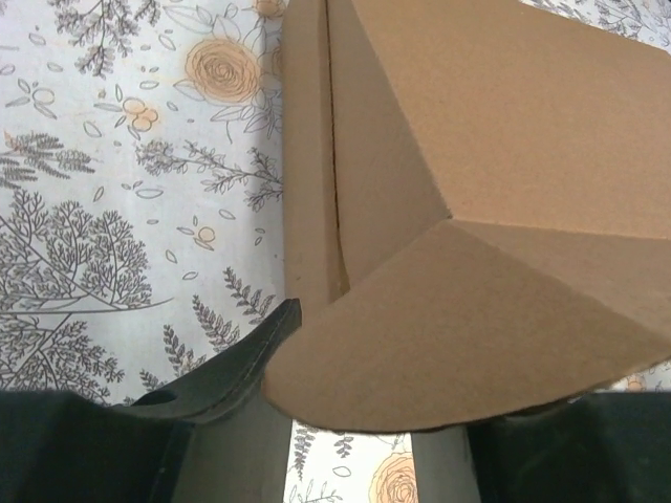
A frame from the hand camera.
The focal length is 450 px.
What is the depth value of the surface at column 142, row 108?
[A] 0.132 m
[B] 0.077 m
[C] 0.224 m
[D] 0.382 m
C
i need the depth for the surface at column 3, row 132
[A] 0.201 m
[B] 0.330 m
A
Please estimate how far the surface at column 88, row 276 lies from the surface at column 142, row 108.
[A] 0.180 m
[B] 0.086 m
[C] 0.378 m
B
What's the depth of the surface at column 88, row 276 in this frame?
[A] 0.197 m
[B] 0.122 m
A
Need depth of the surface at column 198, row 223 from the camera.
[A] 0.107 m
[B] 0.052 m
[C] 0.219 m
C
